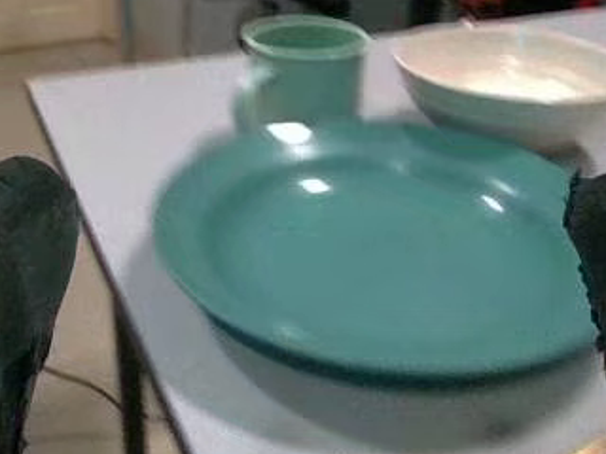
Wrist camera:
Q: More than 50cm between the camera and the teal plate near (377, 248)?
A: nope
Q: Please report the distance between the lens and the spot at (377, 167). [centimetres]
A: 45.1cm
Q: Which sits closer to the camera, the spot at (141, 297) or the spot at (339, 424), in this frame?
A: the spot at (339, 424)
Q: Straight-line distance, the spot at (381, 207) to the teal plate near (377, 248)? [centimetres]
A: 3.8cm
Q: I'm trying to tell which is farther from the camera, the spot at (381, 207) or the spot at (559, 426).
A: the spot at (381, 207)
Q: How far is the spot at (591, 428) to the spot at (339, 424)? [centimetres]
A: 9.7cm
Q: Compute the depth of the spot at (184, 415) in camera coordinates. [centimetres]
A: 30.6cm
